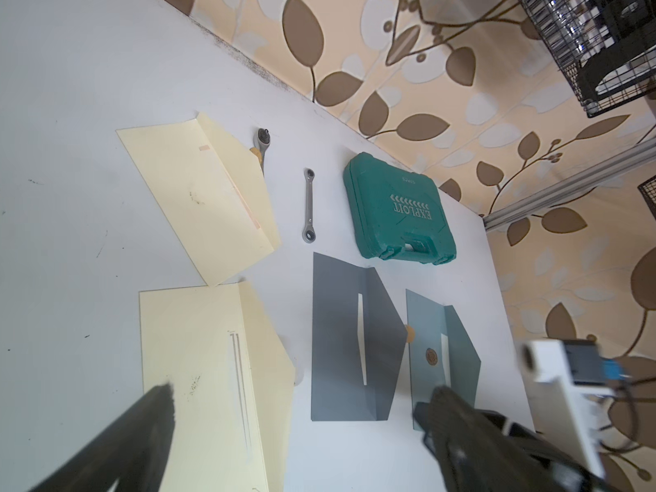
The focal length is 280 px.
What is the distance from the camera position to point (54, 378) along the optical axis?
218 millimetres

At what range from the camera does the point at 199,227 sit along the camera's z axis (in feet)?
1.124

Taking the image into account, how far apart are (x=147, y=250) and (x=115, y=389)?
5.27 inches

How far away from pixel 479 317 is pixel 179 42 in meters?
0.793

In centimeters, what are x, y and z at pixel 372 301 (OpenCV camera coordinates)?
(7.1, 8.7, 47.1)

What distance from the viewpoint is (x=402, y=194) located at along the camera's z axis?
0.562m

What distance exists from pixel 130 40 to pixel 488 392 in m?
0.856

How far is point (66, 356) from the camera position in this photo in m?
0.227

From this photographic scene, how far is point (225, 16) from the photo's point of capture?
0.488m

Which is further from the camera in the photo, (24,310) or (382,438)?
(382,438)

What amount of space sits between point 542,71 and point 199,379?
768 millimetres

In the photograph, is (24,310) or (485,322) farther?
(485,322)

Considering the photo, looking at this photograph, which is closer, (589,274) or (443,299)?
(443,299)

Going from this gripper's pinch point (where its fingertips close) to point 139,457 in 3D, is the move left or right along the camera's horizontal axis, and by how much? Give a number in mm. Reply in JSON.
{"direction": "left", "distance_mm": 45}

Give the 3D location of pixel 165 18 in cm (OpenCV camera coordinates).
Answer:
(-27.5, -36.0, 43.6)

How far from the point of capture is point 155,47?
40.3 centimetres

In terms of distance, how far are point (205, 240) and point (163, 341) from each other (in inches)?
4.79

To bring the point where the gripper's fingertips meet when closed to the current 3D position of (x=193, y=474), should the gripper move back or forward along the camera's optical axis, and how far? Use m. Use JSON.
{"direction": "forward", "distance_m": 0.159}

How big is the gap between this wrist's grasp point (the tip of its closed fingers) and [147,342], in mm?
251

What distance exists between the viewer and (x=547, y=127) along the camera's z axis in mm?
675

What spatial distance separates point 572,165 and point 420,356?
0.648 m

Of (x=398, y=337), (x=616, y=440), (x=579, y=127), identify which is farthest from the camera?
(x=579, y=127)

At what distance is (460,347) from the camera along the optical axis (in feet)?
1.767

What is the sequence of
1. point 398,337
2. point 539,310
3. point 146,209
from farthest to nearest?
point 539,310, point 398,337, point 146,209

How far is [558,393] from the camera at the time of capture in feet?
0.819

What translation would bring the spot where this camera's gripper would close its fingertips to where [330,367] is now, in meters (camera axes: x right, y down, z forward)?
(0.011, 0.109, 0.291)

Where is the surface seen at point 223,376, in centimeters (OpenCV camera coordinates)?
(-11.9, 13.7, 29.8)
